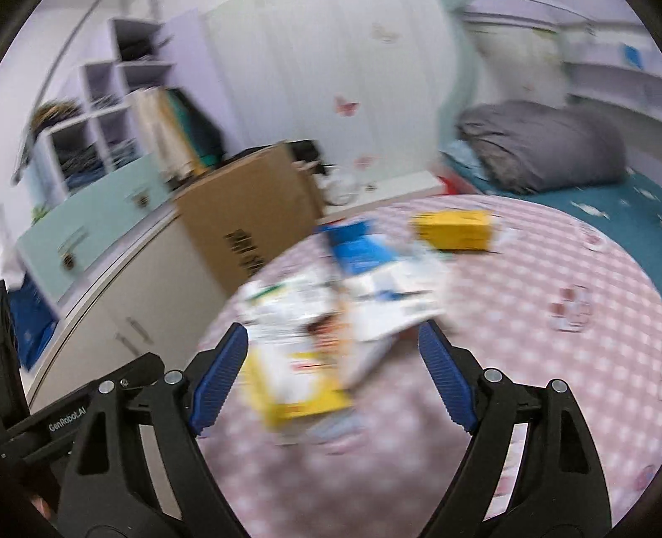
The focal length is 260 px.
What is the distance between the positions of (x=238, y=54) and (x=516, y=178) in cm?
155.6

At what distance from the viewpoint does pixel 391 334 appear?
16.5 cm

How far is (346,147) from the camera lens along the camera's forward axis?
1.374 m

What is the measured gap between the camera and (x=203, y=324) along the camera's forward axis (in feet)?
3.179

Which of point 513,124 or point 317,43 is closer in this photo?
point 513,124

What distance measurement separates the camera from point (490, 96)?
104.7 centimetres

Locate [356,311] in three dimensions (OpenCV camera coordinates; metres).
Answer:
(0.019, 0.032, 0.190)

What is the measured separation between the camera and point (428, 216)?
280 millimetres

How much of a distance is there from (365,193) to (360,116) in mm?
449

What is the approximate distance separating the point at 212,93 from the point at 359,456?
1.651 m

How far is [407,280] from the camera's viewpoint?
18.9 cm

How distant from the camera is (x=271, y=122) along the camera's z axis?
4.243 ft

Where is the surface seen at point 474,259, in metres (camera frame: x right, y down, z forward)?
(0.164, -0.010, 0.264)

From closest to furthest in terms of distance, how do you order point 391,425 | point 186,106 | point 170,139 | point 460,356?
1. point 460,356
2. point 391,425
3. point 170,139
4. point 186,106

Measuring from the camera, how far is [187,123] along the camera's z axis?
0.937 meters

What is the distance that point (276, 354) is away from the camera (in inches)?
7.56

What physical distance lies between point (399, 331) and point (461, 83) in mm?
1550

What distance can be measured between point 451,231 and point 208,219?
0.895 metres

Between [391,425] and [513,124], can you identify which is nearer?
[391,425]

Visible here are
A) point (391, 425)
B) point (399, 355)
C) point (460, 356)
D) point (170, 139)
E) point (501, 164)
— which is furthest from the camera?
point (170, 139)

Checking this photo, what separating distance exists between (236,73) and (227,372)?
1.629m

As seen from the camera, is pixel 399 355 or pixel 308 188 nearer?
pixel 399 355

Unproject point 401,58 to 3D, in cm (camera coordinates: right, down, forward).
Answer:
(38.2, -113.6, 101.7)
